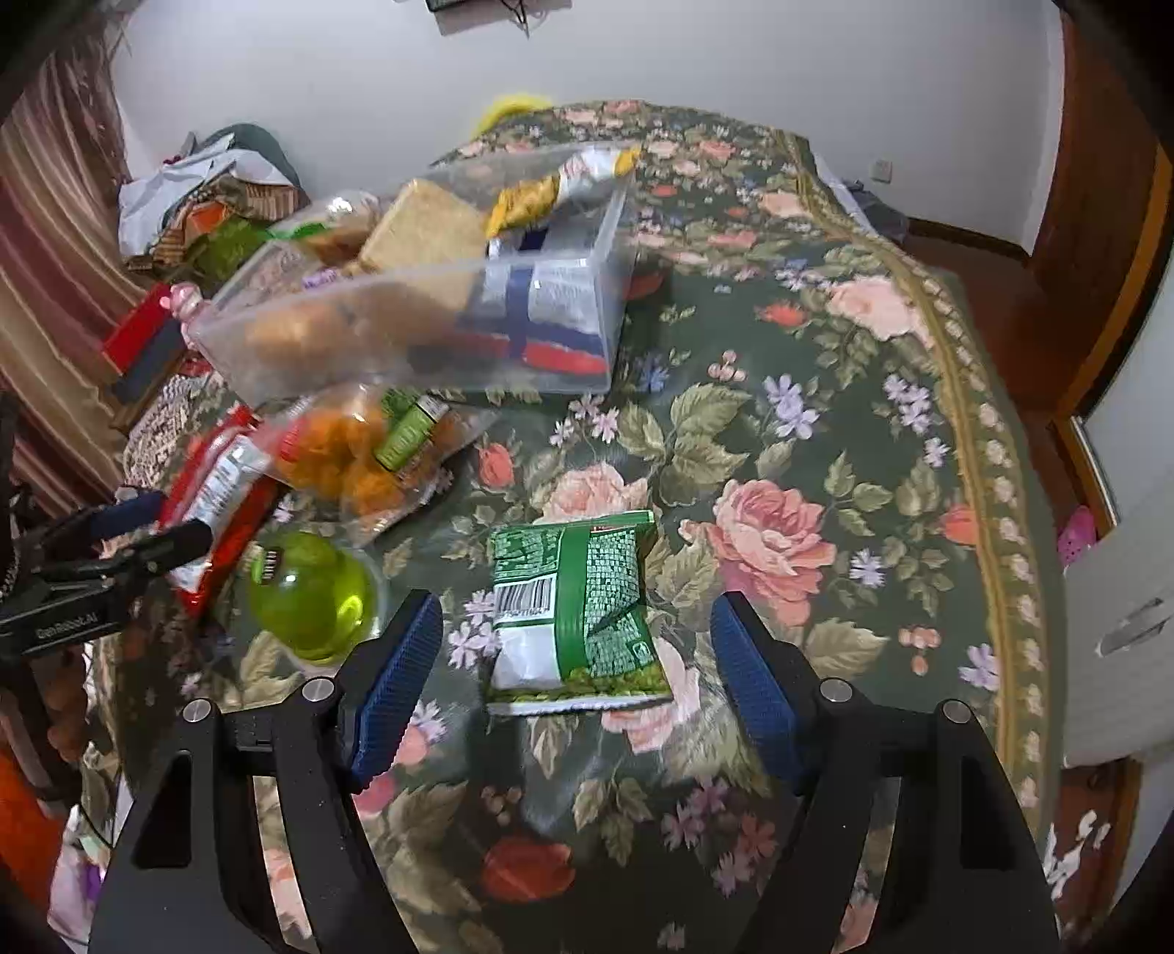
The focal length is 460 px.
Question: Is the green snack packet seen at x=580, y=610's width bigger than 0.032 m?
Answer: yes

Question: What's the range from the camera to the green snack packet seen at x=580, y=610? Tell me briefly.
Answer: Around 0.128 m.

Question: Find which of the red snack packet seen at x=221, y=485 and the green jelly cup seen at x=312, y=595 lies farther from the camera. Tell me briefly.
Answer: The red snack packet is the more distant one.

